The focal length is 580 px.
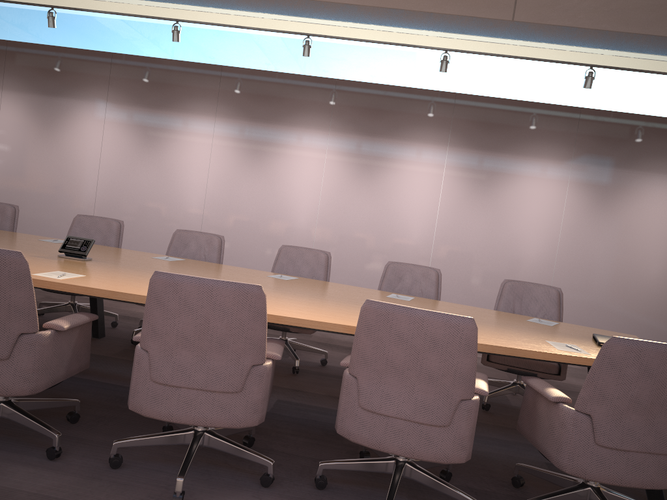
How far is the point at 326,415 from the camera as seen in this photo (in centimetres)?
370

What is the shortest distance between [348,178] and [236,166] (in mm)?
1513

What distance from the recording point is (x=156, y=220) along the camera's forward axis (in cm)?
793

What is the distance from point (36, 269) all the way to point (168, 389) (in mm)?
1301

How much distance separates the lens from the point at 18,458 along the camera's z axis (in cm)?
258

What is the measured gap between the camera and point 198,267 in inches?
167

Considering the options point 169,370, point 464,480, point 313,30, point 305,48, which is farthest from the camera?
point 305,48

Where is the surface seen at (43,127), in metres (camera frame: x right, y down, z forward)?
(-4.05, -1.70, 8.05)

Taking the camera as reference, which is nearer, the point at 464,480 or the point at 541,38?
the point at 464,480

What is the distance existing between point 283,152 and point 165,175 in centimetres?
165

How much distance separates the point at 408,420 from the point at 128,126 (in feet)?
22.2

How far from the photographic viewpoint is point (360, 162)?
757cm

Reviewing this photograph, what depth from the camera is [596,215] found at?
7.27m

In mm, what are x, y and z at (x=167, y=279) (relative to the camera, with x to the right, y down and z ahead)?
(-672, 120, 2341)

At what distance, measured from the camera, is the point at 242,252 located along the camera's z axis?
781 centimetres

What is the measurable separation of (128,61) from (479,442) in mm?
6790

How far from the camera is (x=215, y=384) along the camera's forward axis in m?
2.41

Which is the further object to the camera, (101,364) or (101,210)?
(101,210)

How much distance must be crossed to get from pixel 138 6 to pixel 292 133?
13.4ft

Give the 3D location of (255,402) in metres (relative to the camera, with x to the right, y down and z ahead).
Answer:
(-0.34, 0.65, 2.47)

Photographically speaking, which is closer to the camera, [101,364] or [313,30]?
[313,30]

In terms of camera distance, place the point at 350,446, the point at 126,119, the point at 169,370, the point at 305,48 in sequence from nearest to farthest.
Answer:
the point at 169,370 → the point at 350,446 → the point at 305,48 → the point at 126,119

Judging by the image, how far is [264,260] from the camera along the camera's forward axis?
7780mm
